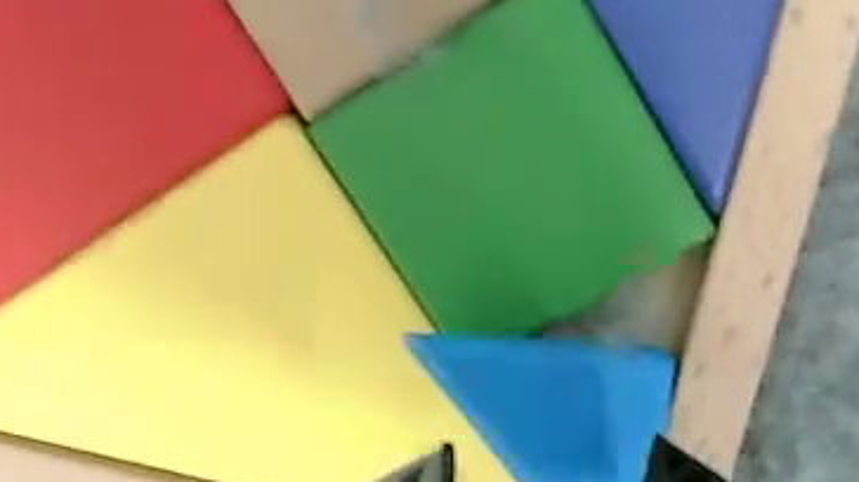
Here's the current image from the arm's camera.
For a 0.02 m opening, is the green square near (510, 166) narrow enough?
no
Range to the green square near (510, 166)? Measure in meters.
0.128 m
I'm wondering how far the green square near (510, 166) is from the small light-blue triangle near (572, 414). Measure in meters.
0.032 m
